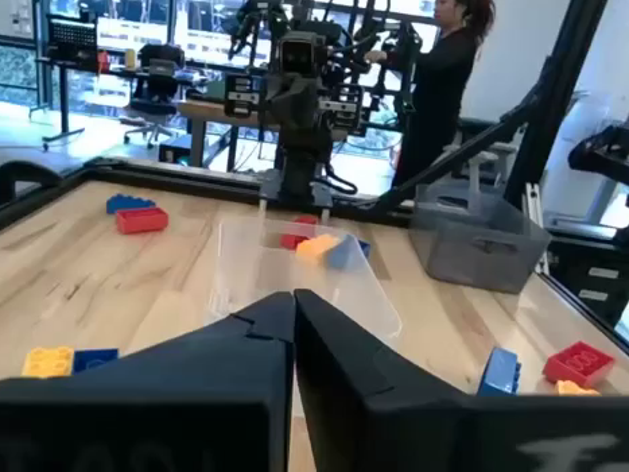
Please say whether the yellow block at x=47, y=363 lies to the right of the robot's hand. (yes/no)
no
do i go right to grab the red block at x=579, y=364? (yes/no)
yes
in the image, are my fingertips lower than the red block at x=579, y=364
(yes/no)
no
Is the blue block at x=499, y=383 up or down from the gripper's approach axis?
down
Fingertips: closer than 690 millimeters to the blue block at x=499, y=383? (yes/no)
yes
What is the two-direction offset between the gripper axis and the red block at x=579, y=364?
right 292 millimeters and down 194 millimeters
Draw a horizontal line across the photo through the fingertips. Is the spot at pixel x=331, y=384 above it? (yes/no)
no
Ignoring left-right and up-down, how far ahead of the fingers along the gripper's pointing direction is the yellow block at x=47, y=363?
~162 millimeters
